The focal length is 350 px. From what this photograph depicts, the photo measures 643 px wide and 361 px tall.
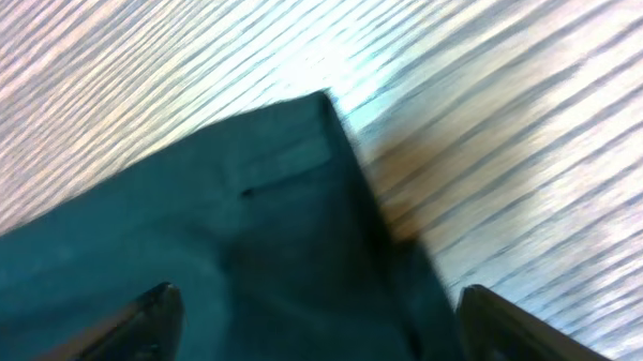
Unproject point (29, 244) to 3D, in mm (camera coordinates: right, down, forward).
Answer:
(-135, 30, 159)

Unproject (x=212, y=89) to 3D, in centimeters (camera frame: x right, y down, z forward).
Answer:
(-4.3, -3.6, 13.6)

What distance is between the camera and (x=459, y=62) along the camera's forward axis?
12.0cm

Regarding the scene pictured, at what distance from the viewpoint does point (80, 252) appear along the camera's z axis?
15.5 centimetres

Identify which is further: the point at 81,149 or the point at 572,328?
the point at 81,149

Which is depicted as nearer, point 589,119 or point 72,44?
point 589,119

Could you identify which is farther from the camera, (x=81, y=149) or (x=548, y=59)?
(x=81, y=149)

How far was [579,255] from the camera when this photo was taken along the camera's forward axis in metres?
0.12

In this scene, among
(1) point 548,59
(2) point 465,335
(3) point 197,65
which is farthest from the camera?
(3) point 197,65

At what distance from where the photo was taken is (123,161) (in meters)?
0.15

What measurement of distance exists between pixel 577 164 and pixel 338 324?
4.09 inches

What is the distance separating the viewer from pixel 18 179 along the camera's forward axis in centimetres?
15.6

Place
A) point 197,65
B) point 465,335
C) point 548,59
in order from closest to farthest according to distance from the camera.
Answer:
1. point 465,335
2. point 548,59
3. point 197,65

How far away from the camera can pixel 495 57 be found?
4.63 inches

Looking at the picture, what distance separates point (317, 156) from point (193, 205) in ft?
0.18

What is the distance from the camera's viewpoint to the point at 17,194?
6.20 inches

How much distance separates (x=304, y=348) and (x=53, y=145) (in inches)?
5.53

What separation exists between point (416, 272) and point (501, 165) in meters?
0.05

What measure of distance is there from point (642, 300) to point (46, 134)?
0.24 meters

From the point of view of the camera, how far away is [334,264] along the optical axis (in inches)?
5.35

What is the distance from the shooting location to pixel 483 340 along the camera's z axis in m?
0.08

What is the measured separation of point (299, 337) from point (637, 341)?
0.12 m

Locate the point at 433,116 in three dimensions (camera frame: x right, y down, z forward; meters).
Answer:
(0.040, -0.023, 0.123)
